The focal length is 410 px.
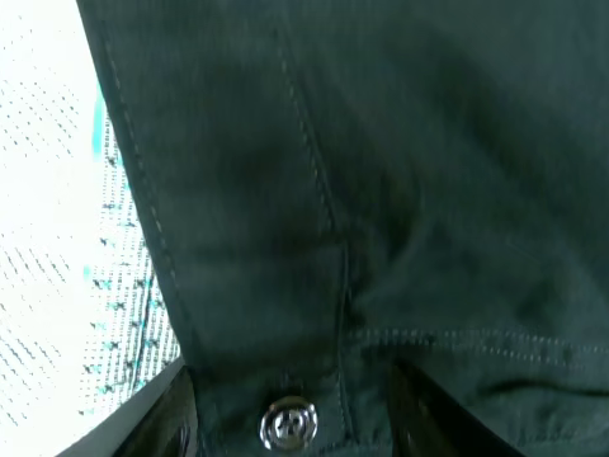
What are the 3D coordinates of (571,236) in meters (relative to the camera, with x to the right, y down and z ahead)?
(0.083, 0.003, 0.128)

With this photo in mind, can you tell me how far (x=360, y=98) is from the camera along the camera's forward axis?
10.6 cm

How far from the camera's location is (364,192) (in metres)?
0.109

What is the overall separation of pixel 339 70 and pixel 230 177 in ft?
0.127

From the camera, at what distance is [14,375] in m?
0.091

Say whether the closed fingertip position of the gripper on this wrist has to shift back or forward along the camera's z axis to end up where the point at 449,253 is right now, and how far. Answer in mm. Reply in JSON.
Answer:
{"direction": "forward", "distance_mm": 22}

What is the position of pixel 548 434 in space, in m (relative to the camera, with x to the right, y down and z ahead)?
(0.080, 0.067, 0.134)

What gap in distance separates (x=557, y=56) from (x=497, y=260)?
60mm

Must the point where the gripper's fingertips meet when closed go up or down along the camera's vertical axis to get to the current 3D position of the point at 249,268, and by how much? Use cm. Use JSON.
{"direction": "up", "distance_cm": 2.4}

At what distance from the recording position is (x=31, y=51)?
0.269 ft

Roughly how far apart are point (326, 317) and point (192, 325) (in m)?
0.034

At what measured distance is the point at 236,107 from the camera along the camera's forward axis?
0.322ft

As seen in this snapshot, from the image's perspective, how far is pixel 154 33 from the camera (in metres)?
0.090

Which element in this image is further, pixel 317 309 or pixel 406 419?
pixel 317 309

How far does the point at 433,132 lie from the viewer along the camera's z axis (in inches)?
4.42

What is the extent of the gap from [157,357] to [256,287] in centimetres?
2.9

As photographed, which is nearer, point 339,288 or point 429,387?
point 429,387

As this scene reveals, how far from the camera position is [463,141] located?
0.376 ft

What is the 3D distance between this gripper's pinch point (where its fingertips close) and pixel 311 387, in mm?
17

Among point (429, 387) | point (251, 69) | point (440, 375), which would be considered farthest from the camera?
point (440, 375)

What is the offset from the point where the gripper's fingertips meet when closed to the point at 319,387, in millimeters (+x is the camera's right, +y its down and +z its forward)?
(6, 9, 15)

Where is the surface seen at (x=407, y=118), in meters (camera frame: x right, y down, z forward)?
(0.027, -0.029, 0.110)

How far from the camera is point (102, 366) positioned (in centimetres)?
9.6

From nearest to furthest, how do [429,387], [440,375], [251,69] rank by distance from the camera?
1. [429,387]
2. [251,69]
3. [440,375]

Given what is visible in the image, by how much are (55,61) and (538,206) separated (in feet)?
0.430

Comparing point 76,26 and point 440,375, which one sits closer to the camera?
point 76,26
